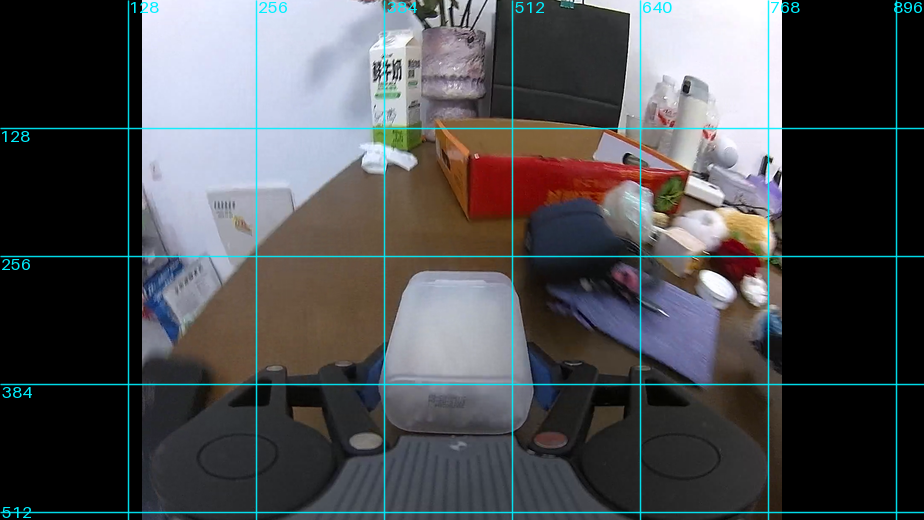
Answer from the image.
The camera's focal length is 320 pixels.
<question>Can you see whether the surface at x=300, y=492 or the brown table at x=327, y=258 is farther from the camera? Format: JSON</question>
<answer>{"answer": "brown table at x=327, y=258"}</answer>
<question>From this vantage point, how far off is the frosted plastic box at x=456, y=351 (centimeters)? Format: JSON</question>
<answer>{"answer_cm": 11.6}</answer>
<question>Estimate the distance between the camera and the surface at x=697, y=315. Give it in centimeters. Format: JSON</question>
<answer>{"answer_cm": 20.5}</answer>
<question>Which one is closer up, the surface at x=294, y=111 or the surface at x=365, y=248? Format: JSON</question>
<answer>{"answer": "surface at x=365, y=248"}</answer>
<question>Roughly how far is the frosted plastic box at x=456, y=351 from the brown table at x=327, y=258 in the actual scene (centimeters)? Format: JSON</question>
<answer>{"answer_cm": 19.5}</answer>
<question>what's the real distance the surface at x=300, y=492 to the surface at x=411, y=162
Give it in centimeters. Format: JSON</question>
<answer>{"answer_cm": 48.0}</answer>
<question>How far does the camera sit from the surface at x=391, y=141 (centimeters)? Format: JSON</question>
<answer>{"answer_cm": 54.2}</answer>
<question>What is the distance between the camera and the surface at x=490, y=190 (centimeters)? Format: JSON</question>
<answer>{"answer_cm": 30.1}</answer>
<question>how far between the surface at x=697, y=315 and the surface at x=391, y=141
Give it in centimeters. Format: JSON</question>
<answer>{"answer_cm": 53.4}</answer>
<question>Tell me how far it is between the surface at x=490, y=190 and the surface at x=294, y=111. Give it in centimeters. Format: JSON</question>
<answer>{"answer_cm": 69.7}</answer>
